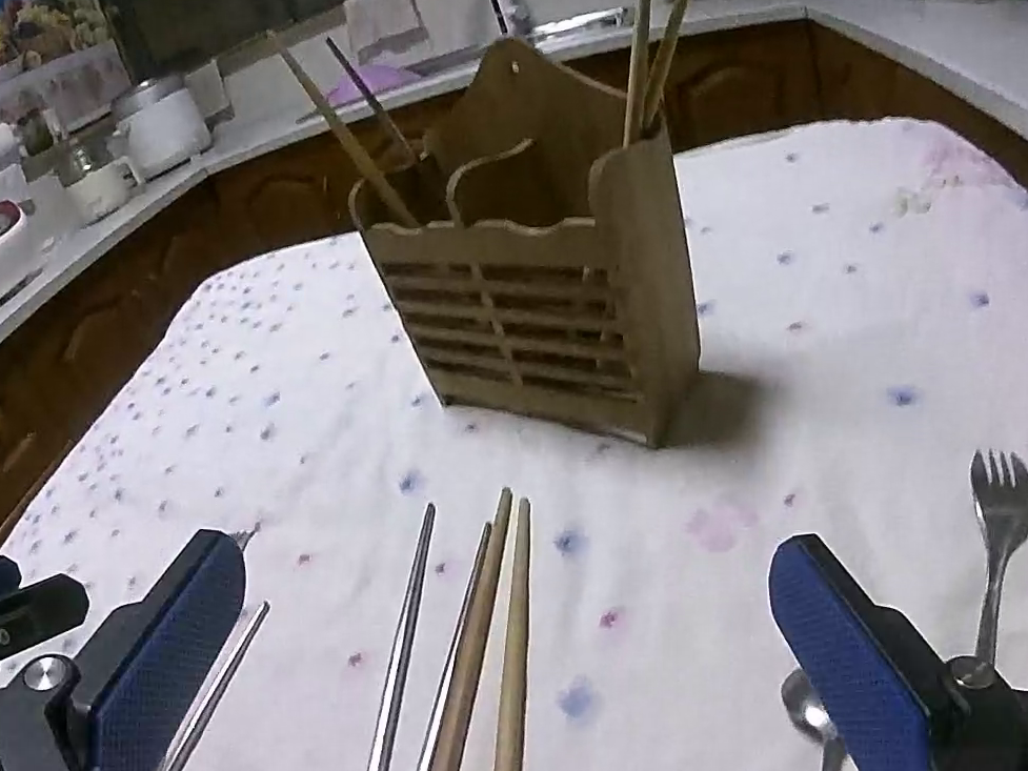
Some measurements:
Poking the spoon at (795, 704) so it drifts away from the fork at (1001, 481): left or right side, as the camera sees it? Answer: Right.
Under the convention that brightness falls off with distance from the lens in a depth image, which object shows up more brightly, the rice cooker at (164, 129) or the fork at (1001, 481)? Answer: The fork.
Would the rice cooker at (164, 129) be right of centre in a horizontally flipped copy of this image? Answer: Yes.
Would the rice cooker at (164, 129) need a longer hook than the fork at (1001, 481) to pull it in to the camera? Answer: Yes.
If your gaze crosses the photo side to side and lands on the rice cooker at (164, 129) later than the spoon at (795, 704), which edge is it heading toward, left or right? Answer: Left.
Which side should I shove the fork at (1001, 481) from, right or left, so it slides out of the frame across the closer side edge? Answer: Left.
